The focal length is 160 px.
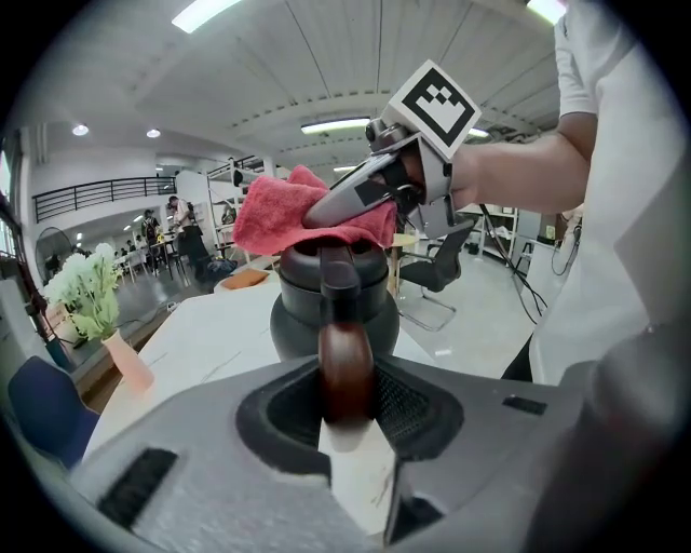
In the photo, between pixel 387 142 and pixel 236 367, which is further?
pixel 236 367

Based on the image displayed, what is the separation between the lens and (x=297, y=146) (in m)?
3.479

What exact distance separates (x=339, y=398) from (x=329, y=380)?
0.036ft

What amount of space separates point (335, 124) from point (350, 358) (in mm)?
3305

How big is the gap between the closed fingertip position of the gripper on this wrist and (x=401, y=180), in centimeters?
14.1

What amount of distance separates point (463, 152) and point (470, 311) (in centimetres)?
201.4

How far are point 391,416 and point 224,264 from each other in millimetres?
2484

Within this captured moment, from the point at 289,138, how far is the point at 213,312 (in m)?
4.263

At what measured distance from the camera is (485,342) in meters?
1.144

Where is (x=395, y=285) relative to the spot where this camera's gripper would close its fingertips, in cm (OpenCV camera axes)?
(48.1, 5.5, 142.5)

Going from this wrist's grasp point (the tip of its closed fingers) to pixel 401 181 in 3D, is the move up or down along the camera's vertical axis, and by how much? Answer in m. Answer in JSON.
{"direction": "up", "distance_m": 0.134}

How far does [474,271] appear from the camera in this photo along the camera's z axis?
8.229 feet

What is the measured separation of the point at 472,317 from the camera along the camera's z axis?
4.823 feet

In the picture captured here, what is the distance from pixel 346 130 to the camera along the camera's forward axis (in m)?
2.990

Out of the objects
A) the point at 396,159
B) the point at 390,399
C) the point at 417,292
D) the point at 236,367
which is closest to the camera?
the point at 390,399

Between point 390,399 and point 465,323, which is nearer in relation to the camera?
point 390,399

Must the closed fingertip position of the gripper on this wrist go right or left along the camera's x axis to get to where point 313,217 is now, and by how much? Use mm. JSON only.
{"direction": "left", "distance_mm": 37}

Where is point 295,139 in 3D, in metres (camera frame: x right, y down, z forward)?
(-1.186, -3.208, 3.131)

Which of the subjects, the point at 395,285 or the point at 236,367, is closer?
the point at 236,367

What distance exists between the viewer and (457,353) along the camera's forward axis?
110.8cm

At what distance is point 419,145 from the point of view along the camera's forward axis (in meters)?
0.097

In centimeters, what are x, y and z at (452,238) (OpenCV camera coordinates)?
(82.3, -27.9, 110.0)

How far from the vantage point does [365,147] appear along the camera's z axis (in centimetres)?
393.3

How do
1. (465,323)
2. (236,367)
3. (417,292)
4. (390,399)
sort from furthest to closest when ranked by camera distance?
1. (417,292)
2. (465,323)
3. (236,367)
4. (390,399)

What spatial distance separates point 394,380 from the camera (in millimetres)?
70

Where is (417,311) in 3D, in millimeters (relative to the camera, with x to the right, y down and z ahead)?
(767, 396, 1629)

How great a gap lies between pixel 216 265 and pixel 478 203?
2506 mm
